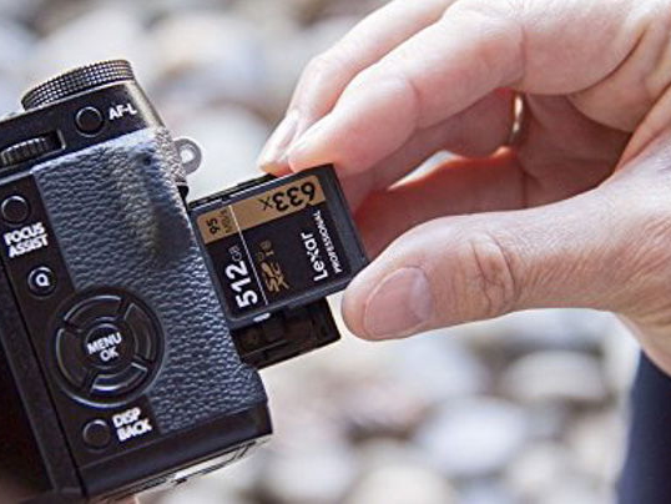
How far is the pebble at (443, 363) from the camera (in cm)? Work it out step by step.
Edges: (396, 367), (483, 367)
True size ≈ 2.8 cm
Size in pixels = 483 − 396 = 87 px
Focal length ≈ 3520 px
Depth = focal length × true size / size in pixels = 3520 × 2.8 / 87 = 113.3 cm
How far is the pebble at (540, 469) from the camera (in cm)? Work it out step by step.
Edges: (503, 474), (569, 474)
True size ≈ 2.0 cm
Size in pixels = 569 − 503 = 66 px
Depth = focal length × true size / size in pixels = 3520 × 2.0 / 66 = 106.7 cm
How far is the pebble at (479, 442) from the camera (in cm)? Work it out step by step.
Edges: (417, 436), (526, 436)
True size ≈ 3.4 cm
Size in pixels = 526 − 417 = 109 px
Depth = focal length × true size / size in pixels = 3520 × 3.4 / 109 = 109.8 cm
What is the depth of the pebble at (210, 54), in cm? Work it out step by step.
Edges: (156, 60), (266, 61)
True size ≈ 3.8 cm
Size in pixels = √((266 − 156)² + (61 − 60)²) = 110 px
Depth = focal length × true size / size in pixels = 3520 × 3.8 / 110 = 121.6 cm
